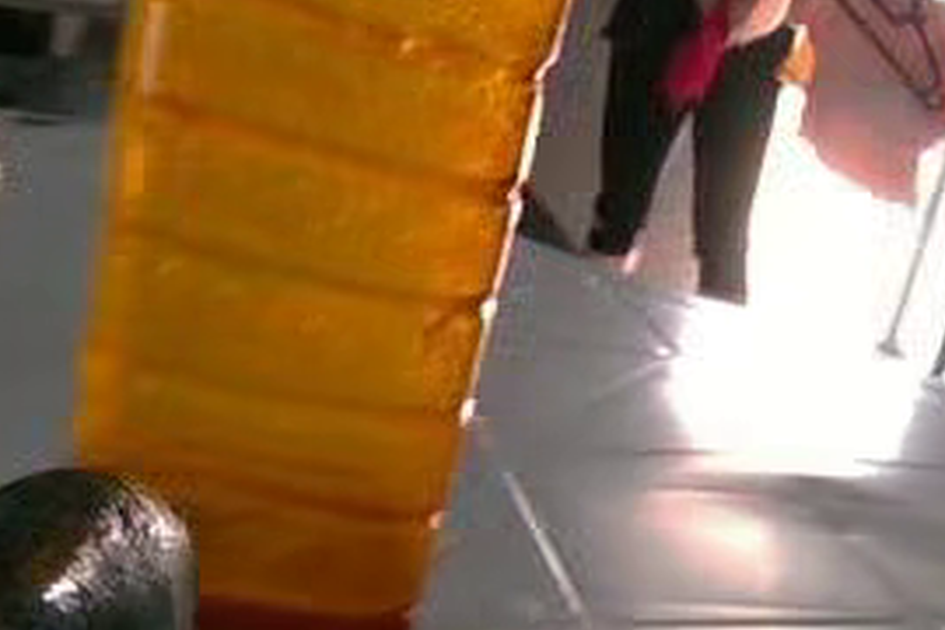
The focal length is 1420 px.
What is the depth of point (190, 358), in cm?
19.8
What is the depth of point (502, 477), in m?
0.438
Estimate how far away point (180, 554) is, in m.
0.099
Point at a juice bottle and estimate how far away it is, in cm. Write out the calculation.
Location: (309, 264)
Opposite edges: (101, 238), (494, 303)
Size in pixels = sqrt((494 - 101)^2 + (303 - 238)^2) = 398 px
Physical size ≈ 5.5 cm
Depth = focal length * physical size / size in pixels = 1420 * 5.5 / 398 = 19.6 cm
